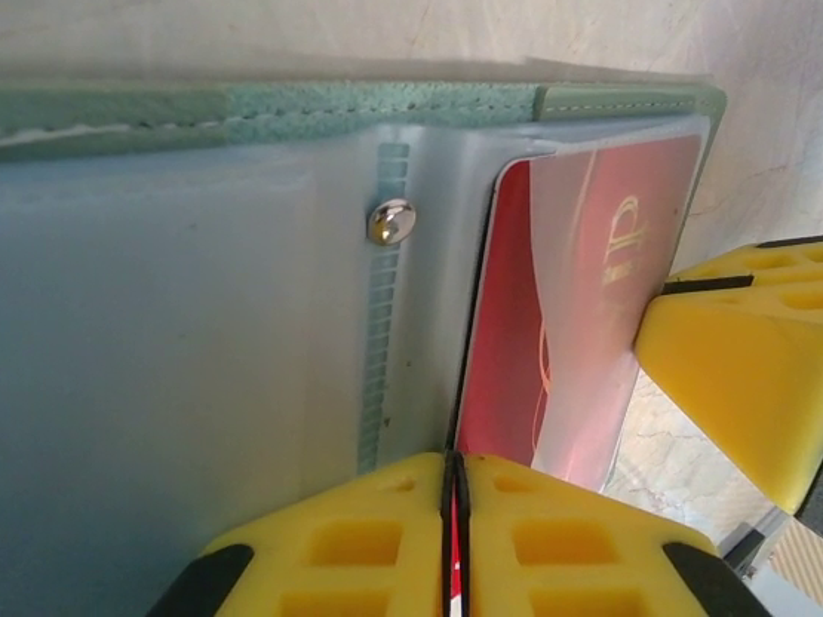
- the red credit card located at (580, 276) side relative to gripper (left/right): Right.
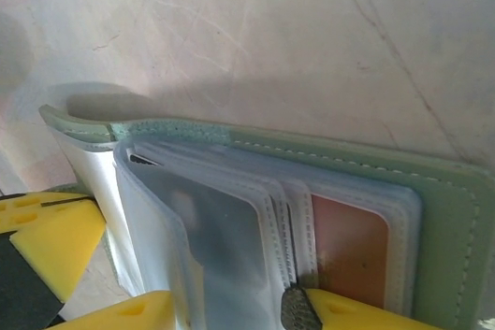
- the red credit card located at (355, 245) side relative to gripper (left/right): Right.
